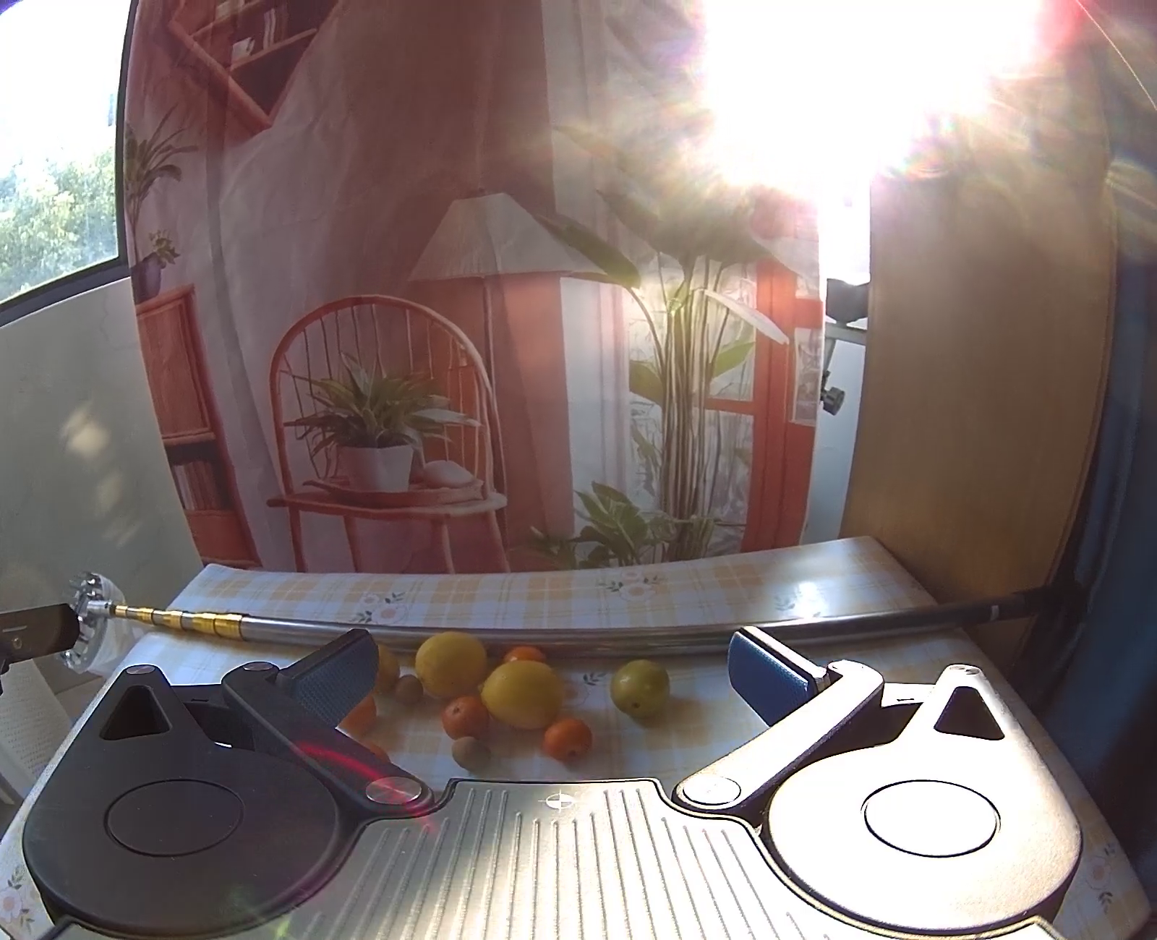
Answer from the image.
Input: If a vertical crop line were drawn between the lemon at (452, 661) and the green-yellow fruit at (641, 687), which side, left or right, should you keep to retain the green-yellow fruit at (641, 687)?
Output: right
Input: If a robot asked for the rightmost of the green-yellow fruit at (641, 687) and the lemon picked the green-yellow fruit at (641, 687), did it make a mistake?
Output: no
